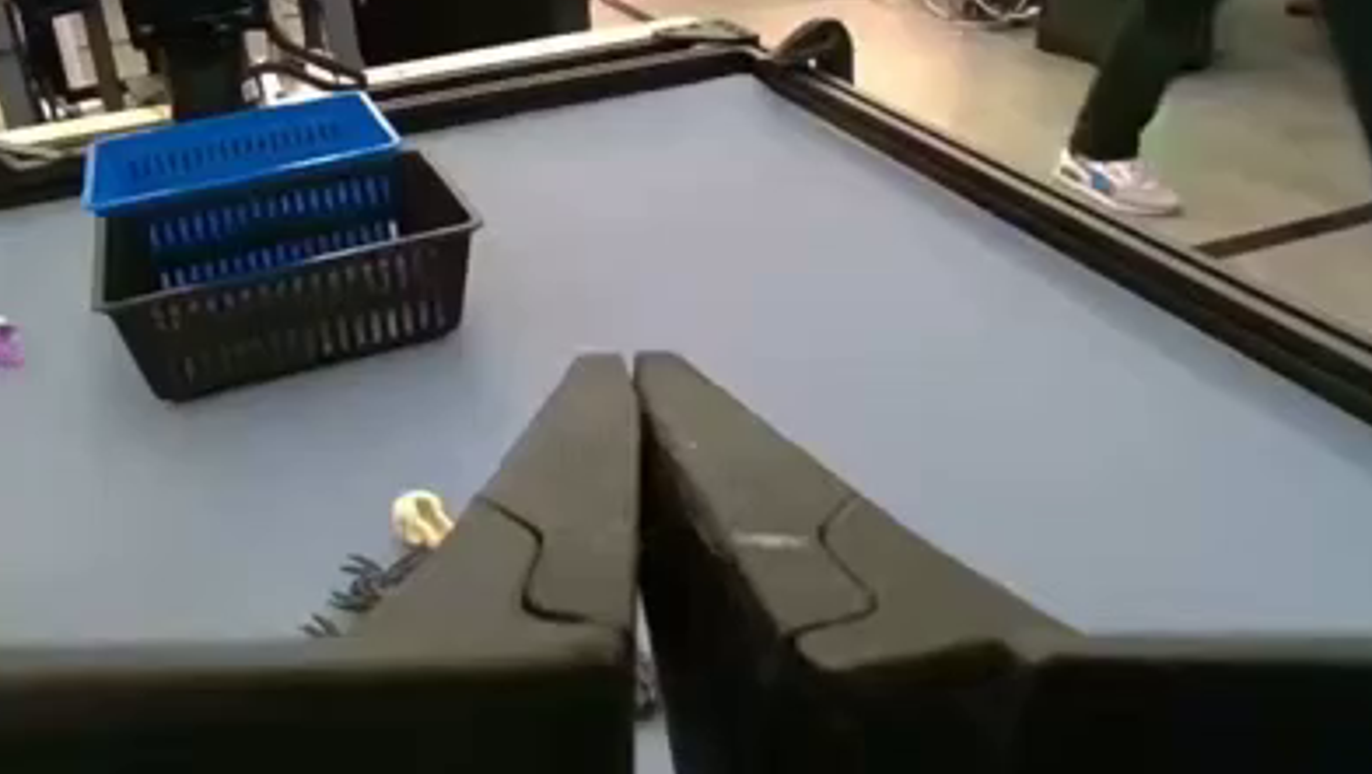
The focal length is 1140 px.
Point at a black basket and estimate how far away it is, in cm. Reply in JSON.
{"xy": [243, 330], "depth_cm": 45.1}
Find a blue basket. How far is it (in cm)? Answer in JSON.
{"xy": [190, 159], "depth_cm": 58.3}
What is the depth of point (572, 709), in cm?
3.4
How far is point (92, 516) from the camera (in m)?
0.387
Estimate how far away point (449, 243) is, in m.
0.461
